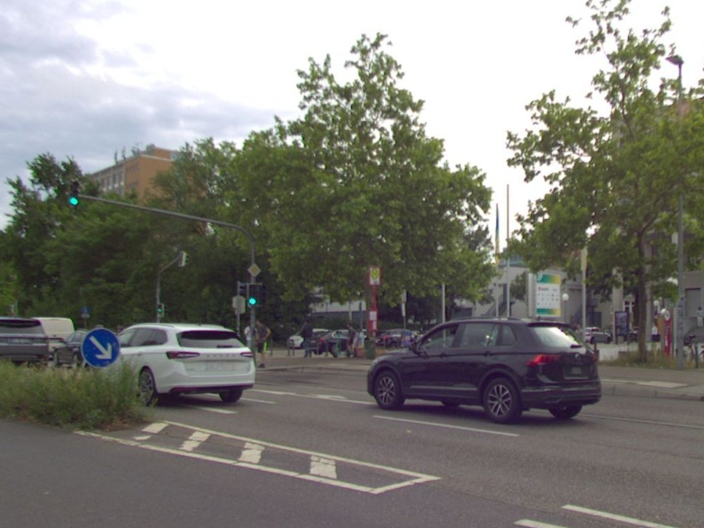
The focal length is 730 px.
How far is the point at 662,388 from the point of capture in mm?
14727

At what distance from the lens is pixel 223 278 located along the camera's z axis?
5738cm

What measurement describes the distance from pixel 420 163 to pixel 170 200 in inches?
1289

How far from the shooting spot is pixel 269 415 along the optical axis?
38.5 ft

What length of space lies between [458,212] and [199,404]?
1878cm

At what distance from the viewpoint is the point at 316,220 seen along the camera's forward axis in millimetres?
29204

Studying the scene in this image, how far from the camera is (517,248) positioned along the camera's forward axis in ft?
70.4

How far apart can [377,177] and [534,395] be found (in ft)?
66.2

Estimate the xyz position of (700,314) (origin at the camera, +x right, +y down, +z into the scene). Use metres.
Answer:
(28.92, 4.01, 57.44)

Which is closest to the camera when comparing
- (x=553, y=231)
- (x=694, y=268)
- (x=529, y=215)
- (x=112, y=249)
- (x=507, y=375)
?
(x=507, y=375)

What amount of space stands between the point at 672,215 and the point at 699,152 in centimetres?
491

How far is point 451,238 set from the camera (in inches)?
1268

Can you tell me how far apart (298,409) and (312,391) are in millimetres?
4926

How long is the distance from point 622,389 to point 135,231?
5587 centimetres

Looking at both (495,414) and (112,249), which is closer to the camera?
(495,414)

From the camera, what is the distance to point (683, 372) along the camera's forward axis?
17973 millimetres

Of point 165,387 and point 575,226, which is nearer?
point 165,387

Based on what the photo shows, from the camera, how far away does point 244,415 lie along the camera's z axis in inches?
460

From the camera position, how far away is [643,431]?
963 cm

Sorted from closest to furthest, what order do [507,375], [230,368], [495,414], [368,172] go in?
[507,375] < [495,414] < [230,368] < [368,172]

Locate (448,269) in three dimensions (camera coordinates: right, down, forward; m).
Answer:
(4.00, 0.21, 29.73)

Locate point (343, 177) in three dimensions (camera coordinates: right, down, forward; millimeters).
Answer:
(-273, -3400, 29965)
